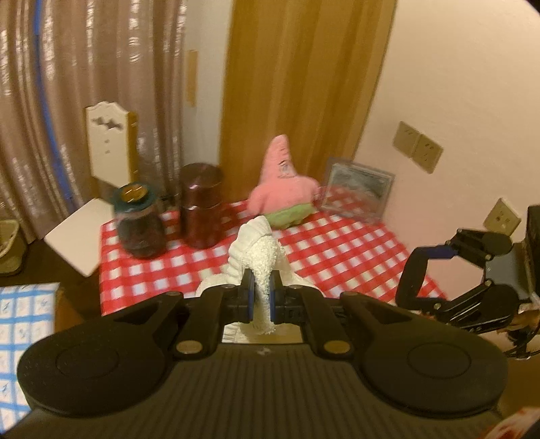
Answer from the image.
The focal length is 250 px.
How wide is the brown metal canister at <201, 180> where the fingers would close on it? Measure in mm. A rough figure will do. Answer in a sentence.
The brown metal canister at <201, 180> has a width of 94 millimetres.
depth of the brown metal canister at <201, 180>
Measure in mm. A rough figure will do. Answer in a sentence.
Seen from the camera, the brown metal canister at <201, 180> lies at a depth of 518 millimetres.
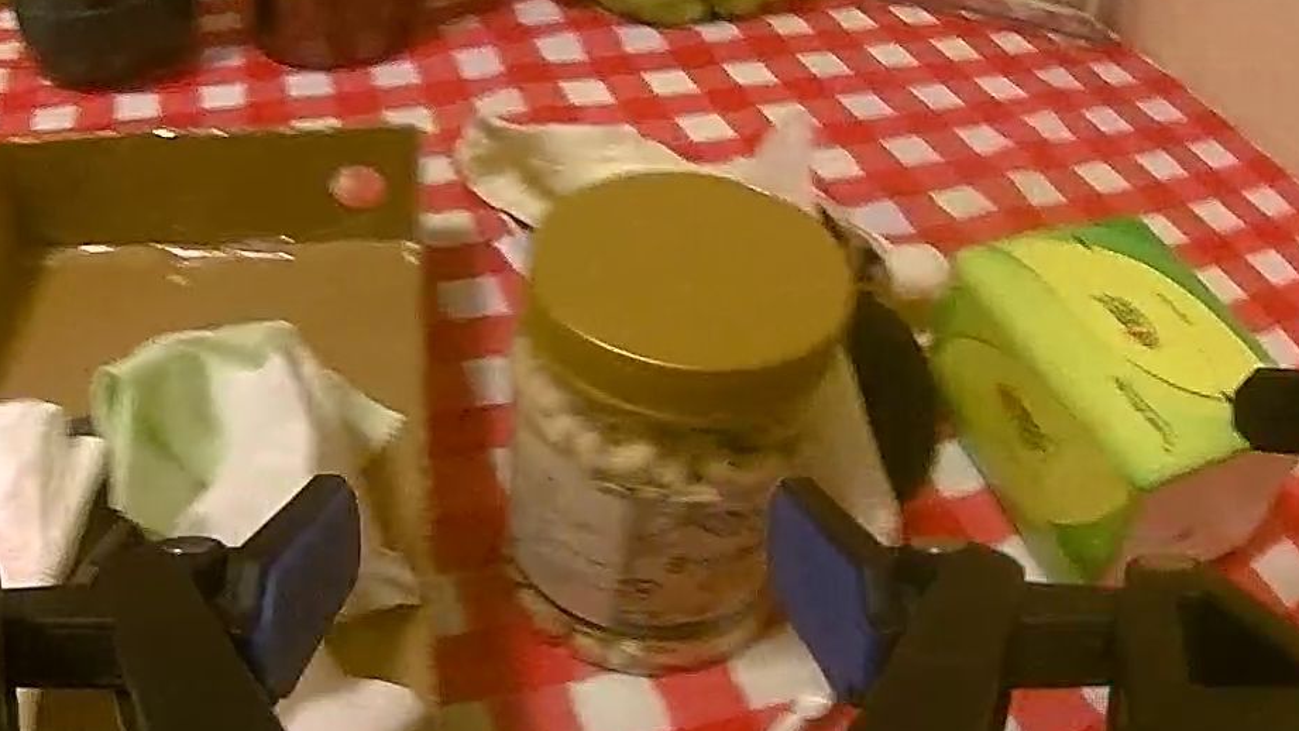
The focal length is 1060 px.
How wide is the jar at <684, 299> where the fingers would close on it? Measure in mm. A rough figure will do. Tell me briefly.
The jar at <684, 299> has a width of 80 millimetres.
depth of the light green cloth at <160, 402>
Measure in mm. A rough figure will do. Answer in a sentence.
Seen from the camera, the light green cloth at <160, 402> lies at a depth of 322 millimetres.
